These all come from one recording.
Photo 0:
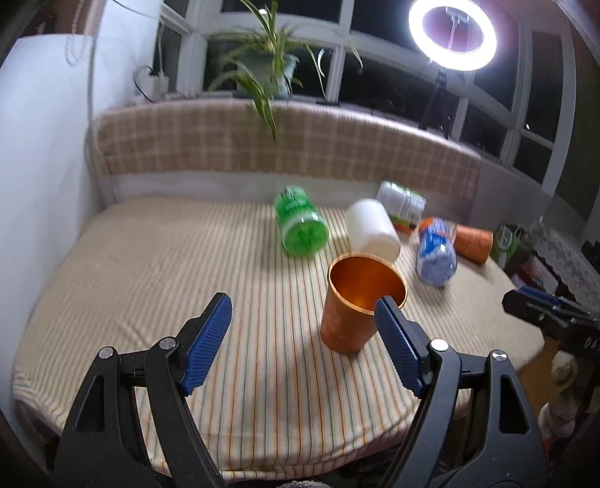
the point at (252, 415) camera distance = 15.2cm
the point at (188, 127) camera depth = 35.7cm
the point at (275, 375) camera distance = 18.9cm
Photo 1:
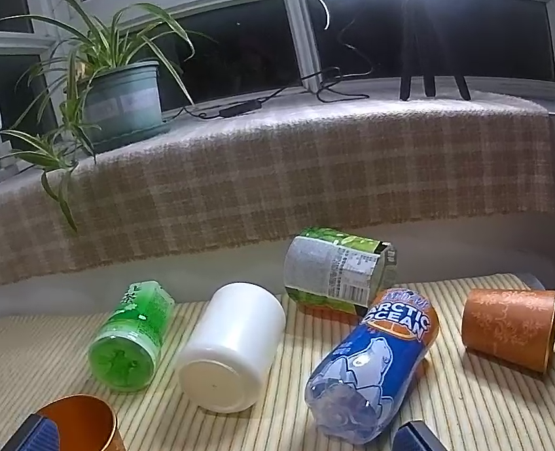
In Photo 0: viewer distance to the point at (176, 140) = 36.6cm
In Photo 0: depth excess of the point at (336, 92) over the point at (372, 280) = 81.6cm
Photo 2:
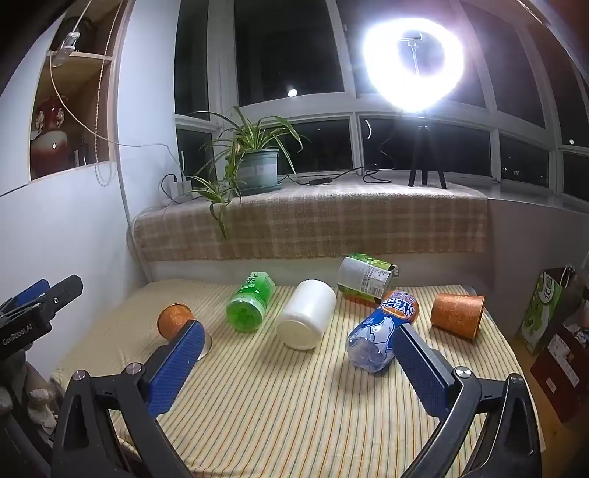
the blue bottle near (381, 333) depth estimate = 25.3cm
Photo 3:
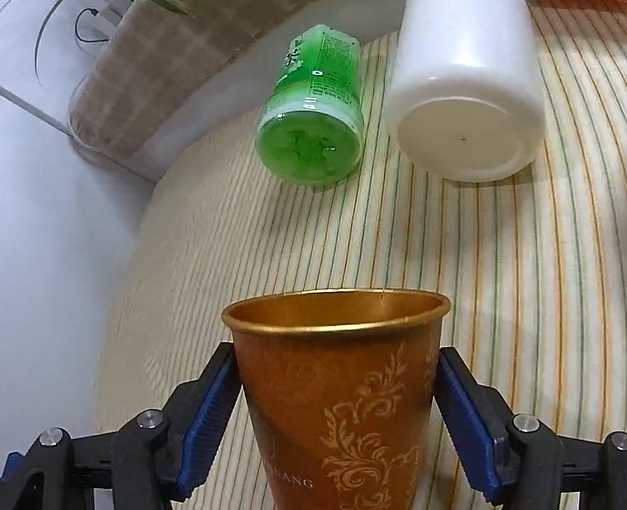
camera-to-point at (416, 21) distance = 13.7cm
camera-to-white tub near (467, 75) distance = 11.0cm
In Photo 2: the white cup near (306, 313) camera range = 30.6cm
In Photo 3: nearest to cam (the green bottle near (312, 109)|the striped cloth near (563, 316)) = the striped cloth
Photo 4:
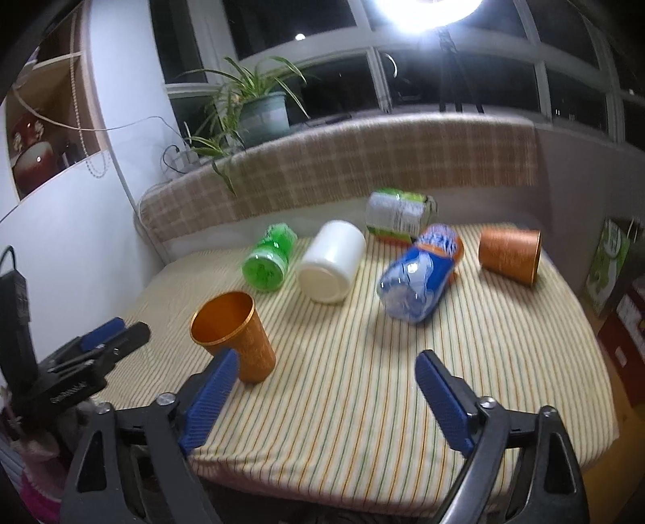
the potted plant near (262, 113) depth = 47.3cm
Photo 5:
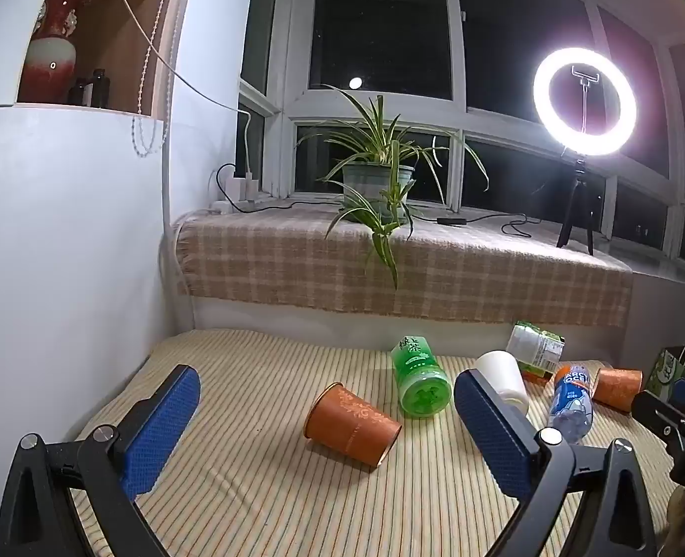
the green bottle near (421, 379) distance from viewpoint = 34.2cm
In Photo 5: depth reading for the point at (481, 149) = 114.8cm
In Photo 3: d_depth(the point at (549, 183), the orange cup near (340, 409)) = 5.5cm
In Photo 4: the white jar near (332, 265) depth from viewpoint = 28.9cm
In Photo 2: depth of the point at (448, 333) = 29.8cm
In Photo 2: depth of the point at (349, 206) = 43.7cm
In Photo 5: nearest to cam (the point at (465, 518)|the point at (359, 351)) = the point at (465, 518)
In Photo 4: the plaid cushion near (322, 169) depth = 41.9cm
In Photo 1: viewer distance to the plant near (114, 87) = 53.8cm
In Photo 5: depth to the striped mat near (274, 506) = 22.3cm
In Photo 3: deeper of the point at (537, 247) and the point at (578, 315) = the point at (537, 247)
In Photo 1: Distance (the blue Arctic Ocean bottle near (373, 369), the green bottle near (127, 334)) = 21.3cm
